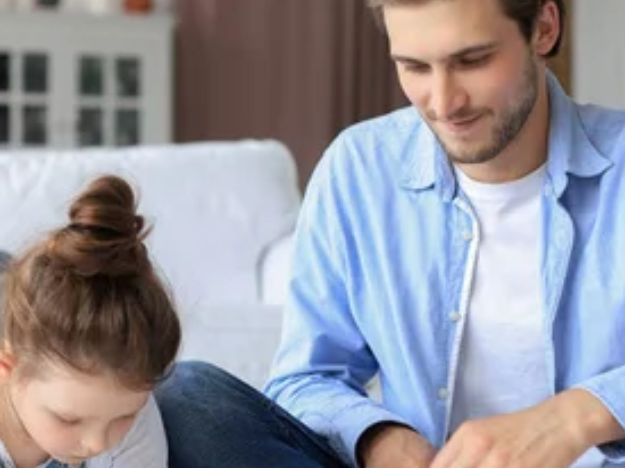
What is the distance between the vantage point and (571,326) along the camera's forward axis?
1757 mm

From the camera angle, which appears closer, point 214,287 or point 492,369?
point 492,369

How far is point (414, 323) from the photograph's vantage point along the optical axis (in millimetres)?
1793

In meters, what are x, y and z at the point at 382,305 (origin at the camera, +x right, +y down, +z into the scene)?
(0.07, 0.07, 1.80)

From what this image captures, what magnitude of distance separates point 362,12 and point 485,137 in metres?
5.15

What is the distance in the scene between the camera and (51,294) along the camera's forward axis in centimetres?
148

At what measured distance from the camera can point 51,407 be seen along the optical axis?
148 centimetres

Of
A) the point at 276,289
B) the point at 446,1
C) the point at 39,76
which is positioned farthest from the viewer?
the point at 39,76

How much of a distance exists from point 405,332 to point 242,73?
5.00 m

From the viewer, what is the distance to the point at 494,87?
1686 mm

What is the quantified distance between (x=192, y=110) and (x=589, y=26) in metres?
1.58

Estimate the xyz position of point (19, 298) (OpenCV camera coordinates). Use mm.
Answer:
(-254, 56, 1504)

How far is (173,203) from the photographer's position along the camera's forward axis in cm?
377

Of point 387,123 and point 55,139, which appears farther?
point 55,139

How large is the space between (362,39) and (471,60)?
17.2 feet

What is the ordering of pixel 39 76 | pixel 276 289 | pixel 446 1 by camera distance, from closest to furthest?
pixel 446 1 → pixel 276 289 → pixel 39 76

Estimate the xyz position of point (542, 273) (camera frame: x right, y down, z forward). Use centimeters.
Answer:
(23, 4, 176)

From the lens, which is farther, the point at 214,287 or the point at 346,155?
the point at 214,287

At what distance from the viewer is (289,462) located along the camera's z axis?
1694mm

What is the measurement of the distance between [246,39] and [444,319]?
5.03 metres

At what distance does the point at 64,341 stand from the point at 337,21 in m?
5.47

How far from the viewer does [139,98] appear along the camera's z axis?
6.38m

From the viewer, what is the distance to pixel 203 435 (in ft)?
5.55
